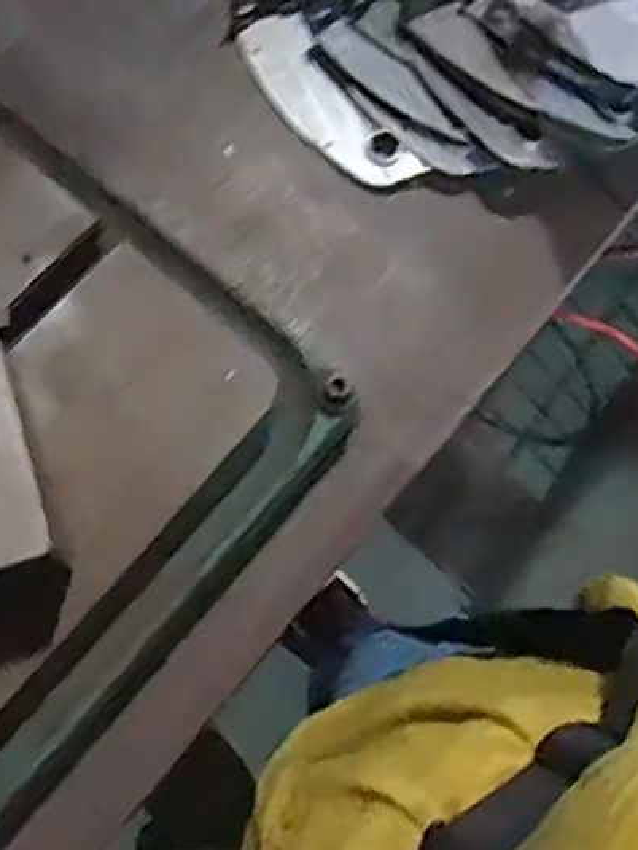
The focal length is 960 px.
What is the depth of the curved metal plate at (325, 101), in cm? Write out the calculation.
Endpoints: (252, 23), (393, 188)
True size: about 15.7 cm
Size in the image = sqrt((393 - 252)^2 + (188 - 23)^2) = 217 px
Distance from the camera = focal length * true size / size in the image = 960 * 15.7 / 217 = 69.5 cm
